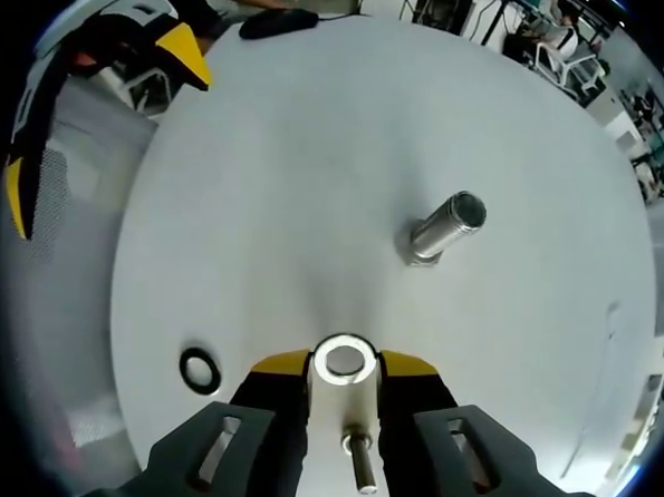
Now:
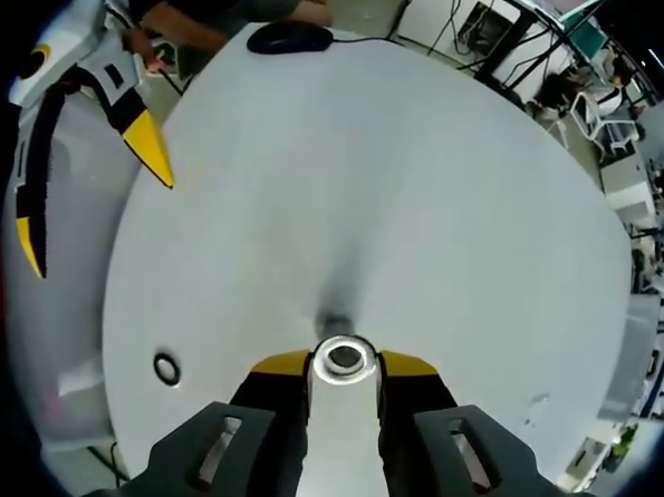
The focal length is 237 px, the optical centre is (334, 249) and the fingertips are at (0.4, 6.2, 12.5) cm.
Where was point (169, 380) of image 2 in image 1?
[203, 386]
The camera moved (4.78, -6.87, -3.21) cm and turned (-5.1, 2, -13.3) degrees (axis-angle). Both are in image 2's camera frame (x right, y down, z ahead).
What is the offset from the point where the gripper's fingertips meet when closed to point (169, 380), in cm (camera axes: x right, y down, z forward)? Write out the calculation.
Same point in image 1: (203, 386)
Lens distortion: too large to triangulate
Depth by eye ~ 16.4 cm
Right of the camera ~ -16.2 cm
Down from the camera ~ 12.8 cm
Offset = (right, down, depth) - fingertips = (-16.2, 12.8, 16.4) - (0.4, 6.2, 12.5) = (-16.6, 6.6, 3.9) cm
Would closing now pinch that exact spot? no
